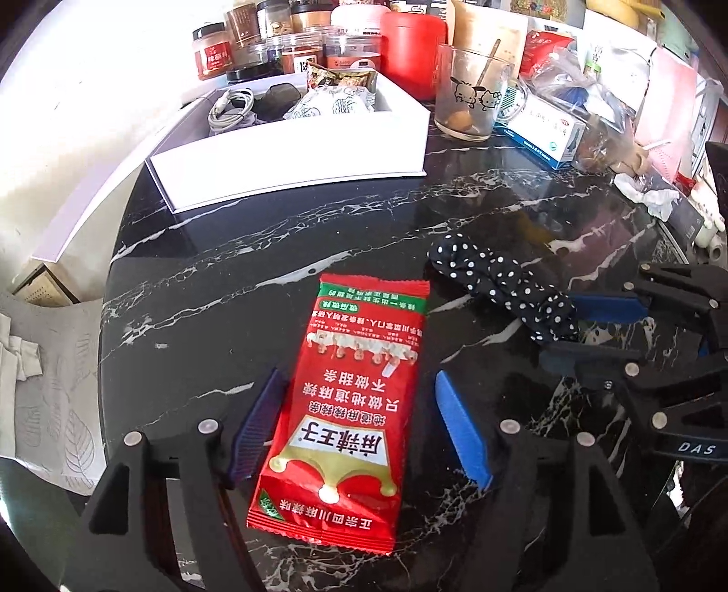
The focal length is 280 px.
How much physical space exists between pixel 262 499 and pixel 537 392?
0.14m

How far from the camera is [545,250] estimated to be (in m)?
0.18

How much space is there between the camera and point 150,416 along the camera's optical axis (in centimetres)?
10.9

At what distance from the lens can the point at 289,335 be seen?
0.458ft

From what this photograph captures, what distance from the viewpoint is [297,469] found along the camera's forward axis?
0.307ft

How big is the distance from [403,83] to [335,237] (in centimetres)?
33.7

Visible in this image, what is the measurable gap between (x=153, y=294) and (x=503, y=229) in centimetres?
25.8

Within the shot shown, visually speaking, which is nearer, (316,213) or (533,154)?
(316,213)

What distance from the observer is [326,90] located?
0.25 metres

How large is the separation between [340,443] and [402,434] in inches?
1.00

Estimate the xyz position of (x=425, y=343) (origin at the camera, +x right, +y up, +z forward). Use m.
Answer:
(0.033, -0.025, 0.137)

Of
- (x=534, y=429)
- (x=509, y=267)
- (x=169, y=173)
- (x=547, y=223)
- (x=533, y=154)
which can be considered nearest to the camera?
(x=534, y=429)

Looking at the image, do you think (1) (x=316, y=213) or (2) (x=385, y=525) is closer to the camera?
(2) (x=385, y=525)

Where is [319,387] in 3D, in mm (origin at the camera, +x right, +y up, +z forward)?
(-17, -40, 114)

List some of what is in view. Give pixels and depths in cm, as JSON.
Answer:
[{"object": "black marble table", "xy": [204, 283], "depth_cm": 15.9}]

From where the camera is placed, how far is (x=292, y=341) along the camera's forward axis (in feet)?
0.45

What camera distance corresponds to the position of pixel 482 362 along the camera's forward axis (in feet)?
0.43

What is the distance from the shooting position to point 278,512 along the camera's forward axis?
0.08 meters
